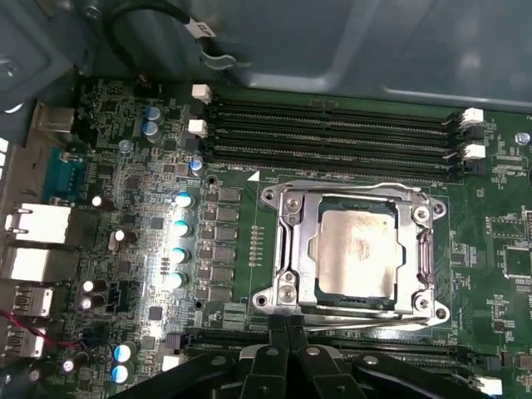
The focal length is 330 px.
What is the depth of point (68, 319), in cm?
16.5
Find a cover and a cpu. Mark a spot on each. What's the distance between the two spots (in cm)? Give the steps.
Cover: pixel (352, 192), depth: about 18.1 cm
Cpu: pixel (360, 253), depth: about 16.8 cm
Difference across the image: about 3.1 cm
Depth difference = 18.1 - 16.8 = 1.3 cm
Straight-line distance = sqrt(difference across the image^2 + depth difference^2) = sqrt(3.1^2 + 1.3^2) = 3.4 cm
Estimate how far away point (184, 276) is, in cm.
17.1
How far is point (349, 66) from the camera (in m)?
0.17
